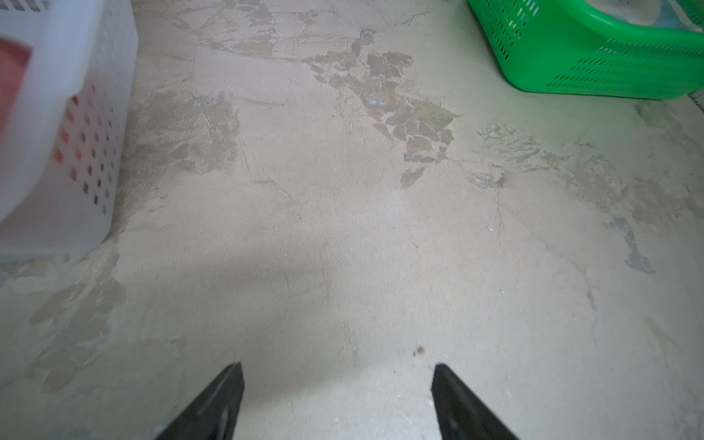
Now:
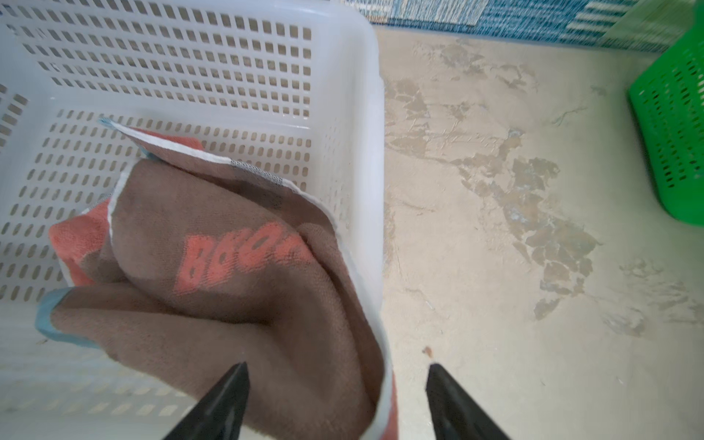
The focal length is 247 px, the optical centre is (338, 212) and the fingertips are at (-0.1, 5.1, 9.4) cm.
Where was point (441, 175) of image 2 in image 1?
[291, 72]
